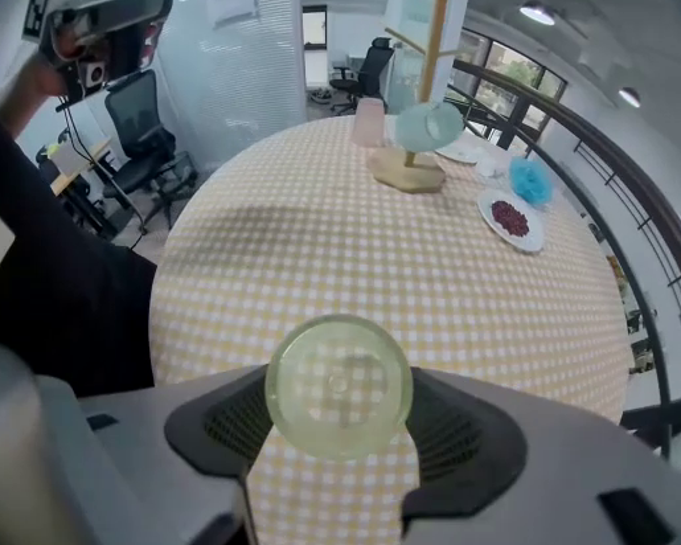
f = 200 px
camera-to-spot at pixel [356, 93] minus camera-to-spot at pixel [280, 197], in cm? Answer in JSON.

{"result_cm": 187.5}

the depth at the spot at pixel [329, 286], in cm? Answer in JSON.

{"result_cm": 24.7}

need distance the spot at pixel [377, 299] to the spot at pixel [329, 286]
(Unit: cm) Answer in JSON.

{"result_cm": 6.1}

Please report the distance between the lens and the spot at pixel [217, 128]. (Unit: cm) Answer in JSON.

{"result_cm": 140.0}

quick check: the spot at pixel [456, 209] or the spot at pixel [377, 299] closer to cam? Answer in JSON.

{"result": "spot at pixel [377, 299]"}

I'd like the distance from the camera to the spot at pixel [202, 278]. (Unit: cm) Answer in JSON.

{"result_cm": 25.0}

